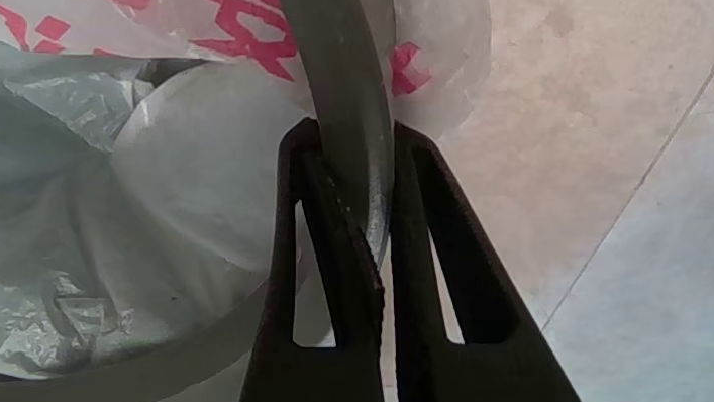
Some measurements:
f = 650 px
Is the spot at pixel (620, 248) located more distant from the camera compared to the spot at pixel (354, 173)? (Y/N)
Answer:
Y
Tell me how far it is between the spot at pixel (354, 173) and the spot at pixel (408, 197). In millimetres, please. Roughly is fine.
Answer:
Approximately 12 mm
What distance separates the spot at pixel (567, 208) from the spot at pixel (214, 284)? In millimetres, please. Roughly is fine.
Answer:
Approximately 426 mm
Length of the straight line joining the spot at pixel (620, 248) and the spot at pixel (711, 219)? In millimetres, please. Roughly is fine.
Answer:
Approximately 75 mm
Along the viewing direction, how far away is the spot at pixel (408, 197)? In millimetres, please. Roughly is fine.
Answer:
Approximately 111 mm
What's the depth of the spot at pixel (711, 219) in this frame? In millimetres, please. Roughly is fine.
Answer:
Approximately 560 mm
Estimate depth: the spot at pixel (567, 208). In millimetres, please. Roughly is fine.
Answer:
Approximately 548 mm
